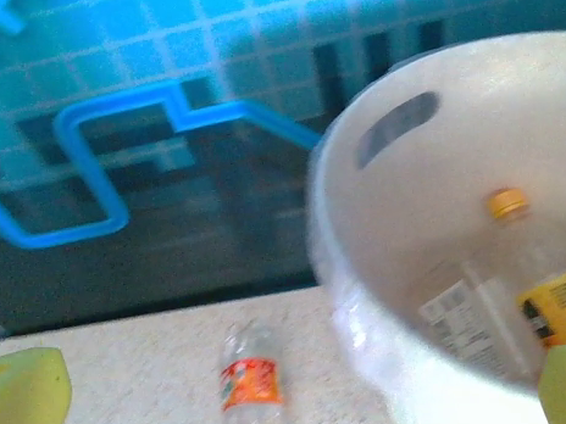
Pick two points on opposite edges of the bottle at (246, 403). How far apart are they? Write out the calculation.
Physical span ≈ 5.6 cm
Edges: (223, 406), (282, 399)
Apparent span = √((282 − 223)² + (406 − 399)²) = 59 px
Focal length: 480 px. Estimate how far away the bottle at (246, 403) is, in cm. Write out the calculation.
Depth = focal length × physical span / apparent span = 480 × 5.6 / 59 = 45.6 cm
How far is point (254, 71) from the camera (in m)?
0.392
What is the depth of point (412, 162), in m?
0.375
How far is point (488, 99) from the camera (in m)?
0.355
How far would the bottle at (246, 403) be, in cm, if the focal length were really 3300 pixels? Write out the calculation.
Depth = focal length × physical span / apparent span = 3300 × 5.6 / 59 = 313.2 cm
